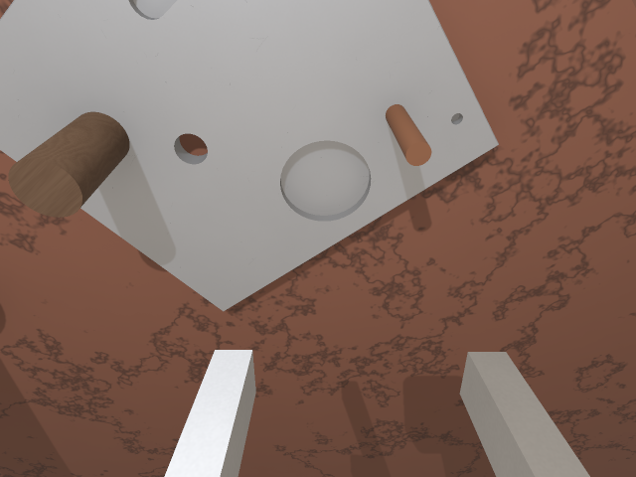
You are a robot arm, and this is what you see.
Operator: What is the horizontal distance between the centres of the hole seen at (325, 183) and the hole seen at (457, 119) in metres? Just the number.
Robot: 0.07
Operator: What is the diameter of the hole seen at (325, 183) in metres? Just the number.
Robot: 0.05
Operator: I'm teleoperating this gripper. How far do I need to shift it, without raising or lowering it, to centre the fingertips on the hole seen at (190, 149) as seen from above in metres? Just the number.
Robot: 0.07
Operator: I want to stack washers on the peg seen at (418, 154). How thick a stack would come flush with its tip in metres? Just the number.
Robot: 0.05
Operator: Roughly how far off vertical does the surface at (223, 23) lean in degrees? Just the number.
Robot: 90
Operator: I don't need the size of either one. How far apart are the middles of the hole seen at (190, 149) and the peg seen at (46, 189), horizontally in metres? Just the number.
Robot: 0.04
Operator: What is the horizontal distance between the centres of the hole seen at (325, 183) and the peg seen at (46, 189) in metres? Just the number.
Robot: 0.11
